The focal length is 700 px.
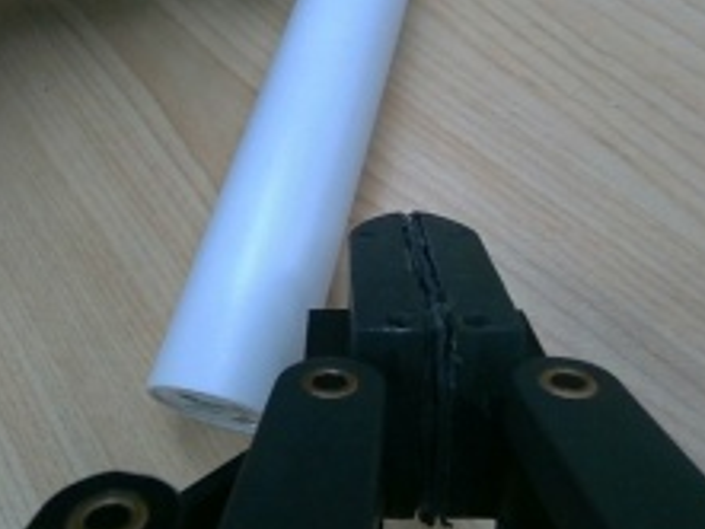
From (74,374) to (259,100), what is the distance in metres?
0.066

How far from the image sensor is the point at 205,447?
0.128 metres

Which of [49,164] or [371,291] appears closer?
[371,291]

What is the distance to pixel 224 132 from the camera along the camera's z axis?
0.530 feet

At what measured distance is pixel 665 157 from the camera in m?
0.143

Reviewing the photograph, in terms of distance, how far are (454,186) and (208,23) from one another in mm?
83

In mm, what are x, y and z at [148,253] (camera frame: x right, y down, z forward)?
(-44, -3, 149)

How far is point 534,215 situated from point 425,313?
0.228 ft

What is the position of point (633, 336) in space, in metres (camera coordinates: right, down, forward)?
(0.051, 0.013, 0.127)

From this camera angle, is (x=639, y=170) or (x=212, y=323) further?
(x=639, y=170)

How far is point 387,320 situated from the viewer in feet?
0.256

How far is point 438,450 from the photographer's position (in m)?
0.077

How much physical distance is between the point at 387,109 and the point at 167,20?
6.9 cm

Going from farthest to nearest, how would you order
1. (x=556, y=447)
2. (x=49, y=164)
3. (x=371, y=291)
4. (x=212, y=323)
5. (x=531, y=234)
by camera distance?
(x=49, y=164) > (x=531, y=234) > (x=212, y=323) > (x=371, y=291) > (x=556, y=447)

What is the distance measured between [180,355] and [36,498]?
43 millimetres

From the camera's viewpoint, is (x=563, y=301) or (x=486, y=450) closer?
(x=486, y=450)

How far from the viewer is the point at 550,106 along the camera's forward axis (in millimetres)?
153

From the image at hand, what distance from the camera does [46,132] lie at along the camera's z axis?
169mm

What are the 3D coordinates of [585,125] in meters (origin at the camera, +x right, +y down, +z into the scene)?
(0.051, -0.030, 0.149)

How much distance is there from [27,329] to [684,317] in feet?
0.424

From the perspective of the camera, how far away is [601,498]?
0.181 feet

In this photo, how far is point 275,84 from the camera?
139 millimetres

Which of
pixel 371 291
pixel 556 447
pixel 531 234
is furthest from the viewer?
pixel 531 234
